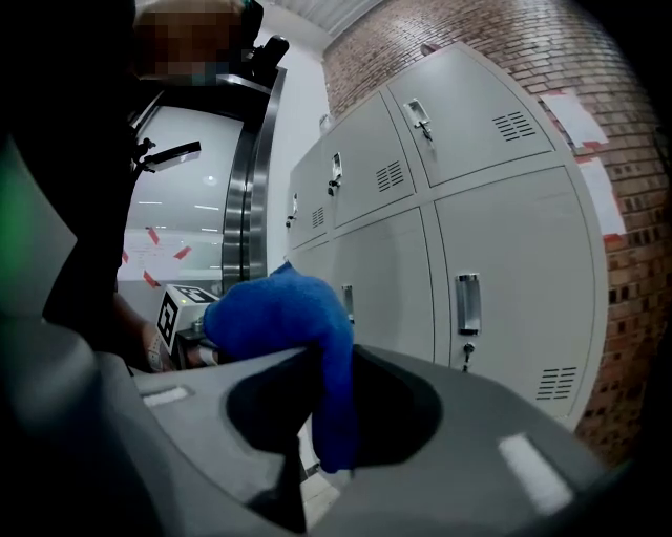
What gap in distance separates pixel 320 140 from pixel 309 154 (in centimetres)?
9.0

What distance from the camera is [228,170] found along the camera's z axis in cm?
75.2

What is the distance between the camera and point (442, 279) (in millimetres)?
261

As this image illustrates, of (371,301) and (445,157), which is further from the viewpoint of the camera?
(371,301)

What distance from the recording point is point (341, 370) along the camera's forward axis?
91 mm

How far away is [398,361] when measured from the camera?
0.07 meters

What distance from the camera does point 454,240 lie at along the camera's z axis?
0.804ft

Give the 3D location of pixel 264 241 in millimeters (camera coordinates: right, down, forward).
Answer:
(-323, -114, 663)

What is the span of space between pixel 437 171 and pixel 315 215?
1.370ft

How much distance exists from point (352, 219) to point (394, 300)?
24.3cm

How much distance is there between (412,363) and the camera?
71 millimetres

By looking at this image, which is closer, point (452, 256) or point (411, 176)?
point (452, 256)

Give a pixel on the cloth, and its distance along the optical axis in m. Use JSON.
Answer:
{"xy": [281, 316], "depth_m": 0.091}

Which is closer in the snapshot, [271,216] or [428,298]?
[428,298]

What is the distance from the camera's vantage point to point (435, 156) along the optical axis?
0.26 meters

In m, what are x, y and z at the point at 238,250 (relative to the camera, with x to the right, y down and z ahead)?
(-0.514, -0.091, 0.754)

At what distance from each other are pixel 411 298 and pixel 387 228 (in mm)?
164

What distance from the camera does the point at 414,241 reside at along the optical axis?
0.30 m
